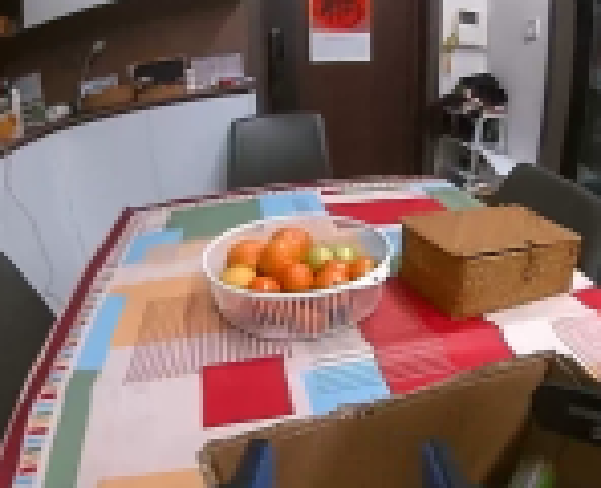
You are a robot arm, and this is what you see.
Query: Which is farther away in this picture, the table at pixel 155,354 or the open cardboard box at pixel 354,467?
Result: the table
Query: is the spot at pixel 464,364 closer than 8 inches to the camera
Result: no
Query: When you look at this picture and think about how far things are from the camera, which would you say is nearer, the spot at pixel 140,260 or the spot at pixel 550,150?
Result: the spot at pixel 140,260
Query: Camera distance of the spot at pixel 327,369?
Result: 18.7 inches
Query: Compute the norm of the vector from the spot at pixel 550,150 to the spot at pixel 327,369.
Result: 70.8 inches
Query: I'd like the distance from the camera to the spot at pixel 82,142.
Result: 70.1 inches
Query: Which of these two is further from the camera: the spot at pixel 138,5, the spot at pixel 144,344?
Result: the spot at pixel 138,5
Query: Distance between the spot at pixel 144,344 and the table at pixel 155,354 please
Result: 1.3 inches
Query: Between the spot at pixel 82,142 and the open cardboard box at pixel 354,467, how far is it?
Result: 77.0 inches
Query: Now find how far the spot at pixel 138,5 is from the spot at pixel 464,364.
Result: 84.9 inches
